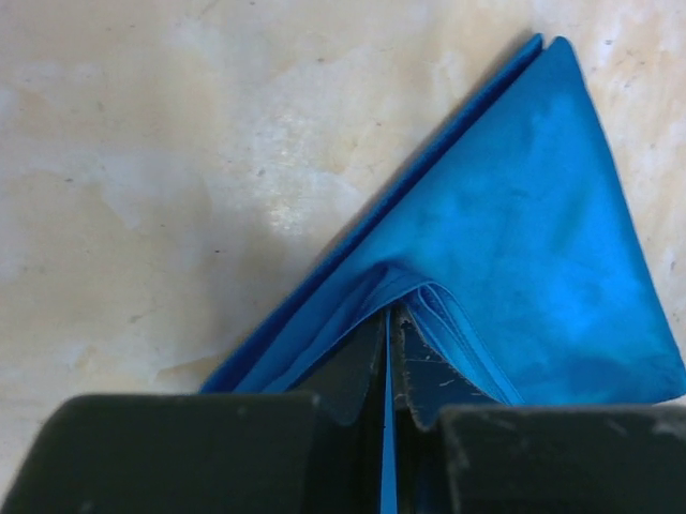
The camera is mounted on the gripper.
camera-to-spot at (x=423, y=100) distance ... 13.8 cm
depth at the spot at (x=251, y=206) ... 12.4 cm
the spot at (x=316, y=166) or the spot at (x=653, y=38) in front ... The spot at (x=316, y=166)
